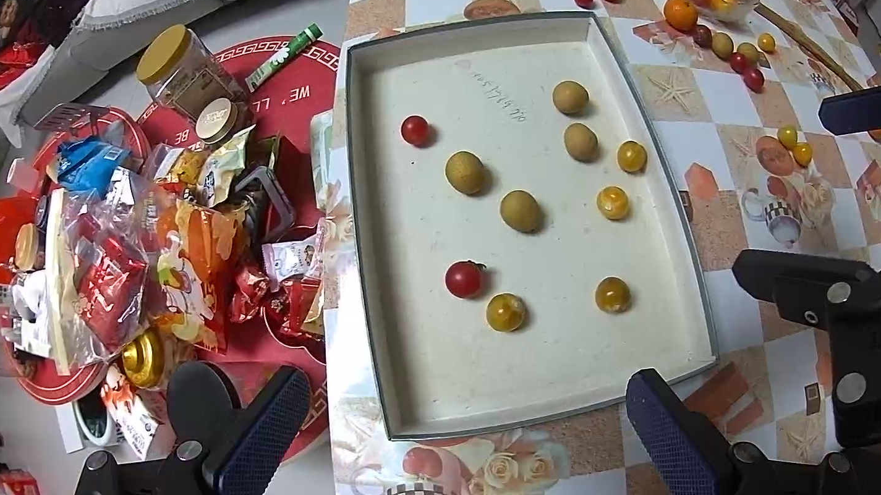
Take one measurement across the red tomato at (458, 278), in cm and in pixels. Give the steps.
Physical size ~ 2.3 cm
Endpoints: (444, 278), (481, 280)
Size in the image = sqrt((481 - 444)**2 + (280 - 278)**2) = 37 px
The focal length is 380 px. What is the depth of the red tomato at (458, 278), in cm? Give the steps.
Distance from the camera = focal length * physical size / size in the image = 380 * 2.3 / 37 = 23.6 cm
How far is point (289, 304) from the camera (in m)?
0.395
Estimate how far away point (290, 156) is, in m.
0.456
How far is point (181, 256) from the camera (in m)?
0.356
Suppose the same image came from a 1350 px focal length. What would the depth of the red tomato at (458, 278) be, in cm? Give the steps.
Distance from the camera = focal length * physical size / size in the image = 1350 * 2.3 / 37 = 83.9 cm
